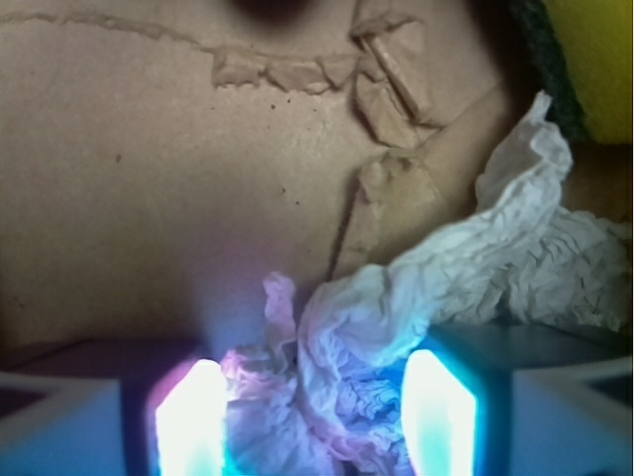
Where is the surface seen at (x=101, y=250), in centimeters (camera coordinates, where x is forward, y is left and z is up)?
(5.6, 3.5, -0.1)

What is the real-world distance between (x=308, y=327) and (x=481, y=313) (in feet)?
0.11

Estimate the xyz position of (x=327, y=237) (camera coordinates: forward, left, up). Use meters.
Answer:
(0.061, -0.005, 0.001)

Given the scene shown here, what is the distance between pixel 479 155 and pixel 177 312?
6.4 cm

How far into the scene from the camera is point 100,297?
5.7cm

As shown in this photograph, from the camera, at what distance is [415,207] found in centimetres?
6.1

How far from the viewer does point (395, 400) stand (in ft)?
0.20

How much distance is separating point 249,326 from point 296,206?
25mm

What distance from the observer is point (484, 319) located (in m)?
0.06

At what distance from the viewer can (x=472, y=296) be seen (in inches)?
2.33

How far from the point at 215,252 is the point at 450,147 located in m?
0.05

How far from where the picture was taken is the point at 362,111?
0.06 m

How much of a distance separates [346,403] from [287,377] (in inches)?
0.46

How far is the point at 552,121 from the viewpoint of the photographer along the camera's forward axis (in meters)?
0.05

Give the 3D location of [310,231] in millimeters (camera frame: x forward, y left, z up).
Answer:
(61, -2, 2)

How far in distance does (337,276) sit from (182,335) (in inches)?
1.23

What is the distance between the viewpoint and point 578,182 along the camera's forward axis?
6.3 cm

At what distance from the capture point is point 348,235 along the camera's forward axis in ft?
0.20
